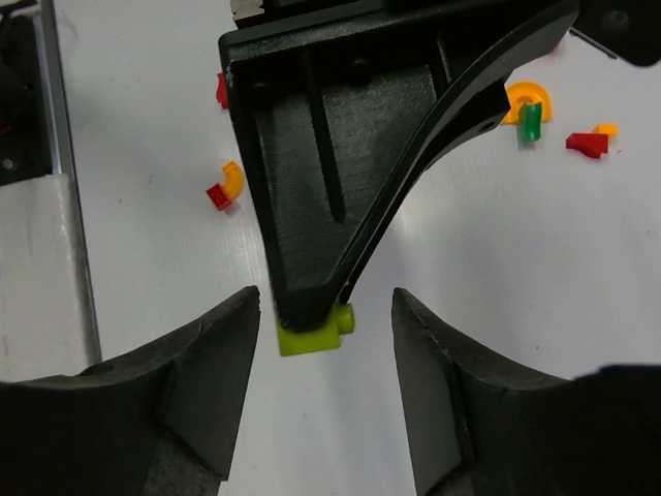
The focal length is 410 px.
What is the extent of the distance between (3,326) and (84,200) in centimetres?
15.6

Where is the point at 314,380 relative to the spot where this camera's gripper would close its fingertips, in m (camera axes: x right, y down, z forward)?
(-0.018, 0.110, 0.236)

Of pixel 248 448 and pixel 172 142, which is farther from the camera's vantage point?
pixel 172 142

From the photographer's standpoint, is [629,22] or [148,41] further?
[148,41]

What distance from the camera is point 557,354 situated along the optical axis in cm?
36.6

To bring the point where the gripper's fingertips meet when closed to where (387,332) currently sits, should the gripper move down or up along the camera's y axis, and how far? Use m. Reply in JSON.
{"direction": "down", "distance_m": 0.063}

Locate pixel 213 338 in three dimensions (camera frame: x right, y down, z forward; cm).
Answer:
(-3.1, 2.3, 9.9)

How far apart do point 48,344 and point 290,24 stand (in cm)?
45.0

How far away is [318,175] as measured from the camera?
121mm

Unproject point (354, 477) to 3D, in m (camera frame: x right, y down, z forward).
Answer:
(0.015, 0.212, 0.369)

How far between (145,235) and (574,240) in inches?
16.90

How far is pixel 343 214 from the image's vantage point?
0.120 metres

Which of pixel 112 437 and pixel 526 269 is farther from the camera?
pixel 526 269

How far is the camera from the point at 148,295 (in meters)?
0.416

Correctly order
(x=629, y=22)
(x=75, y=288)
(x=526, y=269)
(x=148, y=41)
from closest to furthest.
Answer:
(x=629, y=22)
(x=526, y=269)
(x=75, y=288)
(x=148, y=41)

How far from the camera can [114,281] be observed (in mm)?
423

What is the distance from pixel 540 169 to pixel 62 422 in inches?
16.67

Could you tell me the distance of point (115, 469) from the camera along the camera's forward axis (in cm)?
6.1

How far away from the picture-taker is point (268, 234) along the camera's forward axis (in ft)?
0.397

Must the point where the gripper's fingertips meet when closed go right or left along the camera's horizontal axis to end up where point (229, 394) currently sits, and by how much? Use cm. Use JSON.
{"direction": "left", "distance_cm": 2.5}

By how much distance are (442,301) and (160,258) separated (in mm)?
289

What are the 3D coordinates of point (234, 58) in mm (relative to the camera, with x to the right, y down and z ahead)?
(-29, -52, 111)

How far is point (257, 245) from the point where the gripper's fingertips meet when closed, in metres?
0.274

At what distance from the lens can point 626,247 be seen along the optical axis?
0.373 meters

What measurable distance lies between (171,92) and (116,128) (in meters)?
0.075

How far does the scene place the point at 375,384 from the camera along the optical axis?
37.9 cm

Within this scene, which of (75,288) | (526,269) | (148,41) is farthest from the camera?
(148,41)
